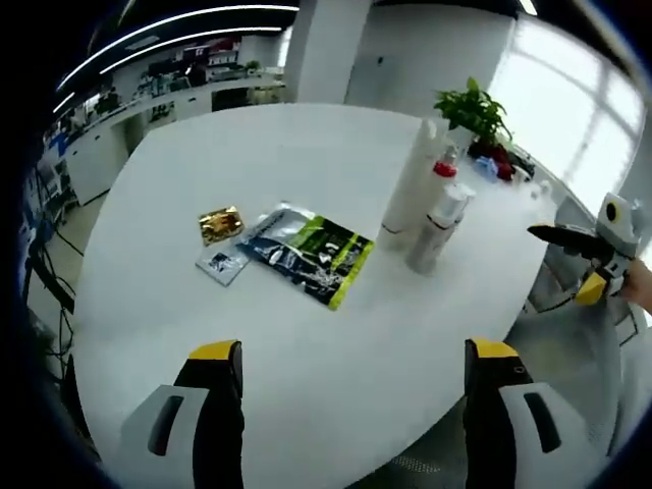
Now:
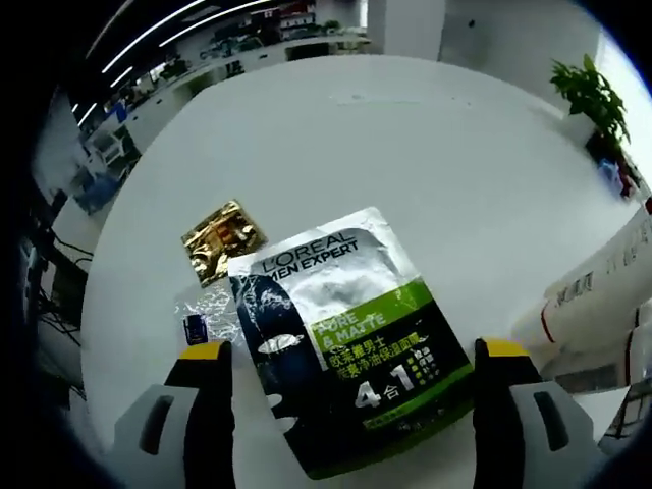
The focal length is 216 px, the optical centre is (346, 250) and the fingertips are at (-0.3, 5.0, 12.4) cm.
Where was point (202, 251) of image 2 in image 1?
[210, 226]
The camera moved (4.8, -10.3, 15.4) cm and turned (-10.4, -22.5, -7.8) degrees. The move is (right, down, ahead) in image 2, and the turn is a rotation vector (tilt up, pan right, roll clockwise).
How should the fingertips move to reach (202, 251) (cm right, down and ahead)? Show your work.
Same point in image 1: (210, 226)
Lens distortion: noticeable, but triangulation still works here
With the camera's turn undone = (210, 226) rotated by (10.4, 22.5, 7.8) degrees = (312, 180)
Parallax in x = 312 - 202 = 110 px
Pixels from centre = 312 - 346 = -34 px
Depth = (focal length * move right - pixels from centre * move ahead) / parallax = (216 * 4.8 - (-34) * 15.4) / 110 = (1036.8 - (-523.6)) / 110 = 1560.4 / 110 = 14.2 cm
Right of the camera: about -11.4 cm
Down from the camera: about 0.0 cm
Offset = (right, down, depth) - fingertips = (-11.4, 0.0, 14.2) - (-0.3, 5.0, 12.4) = (-11.1, -5.0, 1.8) cm
Would the fingertips close on that exact spot? no
